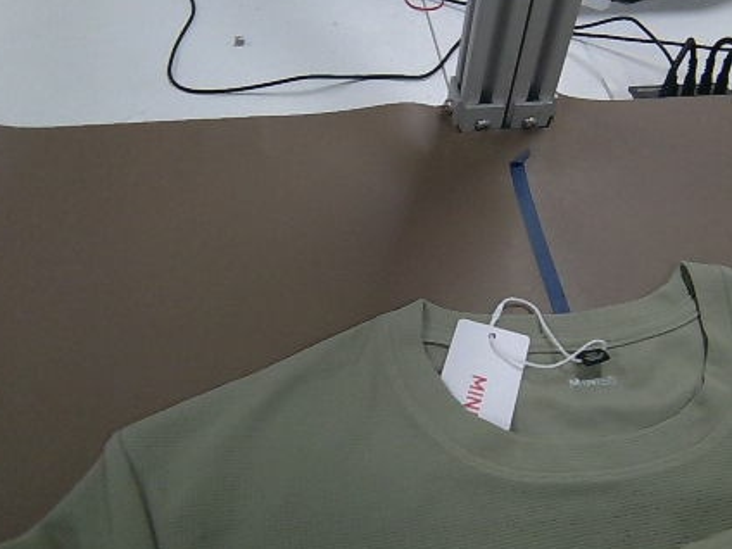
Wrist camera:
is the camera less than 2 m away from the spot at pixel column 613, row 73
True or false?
true
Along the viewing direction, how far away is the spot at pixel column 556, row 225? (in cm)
It's about 48 cm away.
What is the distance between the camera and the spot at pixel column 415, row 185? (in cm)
Maybe 50 cm.
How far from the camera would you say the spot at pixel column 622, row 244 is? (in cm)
Roughly 48 cm.
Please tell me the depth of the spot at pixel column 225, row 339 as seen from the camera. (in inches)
Roughly 17 in.
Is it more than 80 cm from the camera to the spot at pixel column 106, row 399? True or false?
false
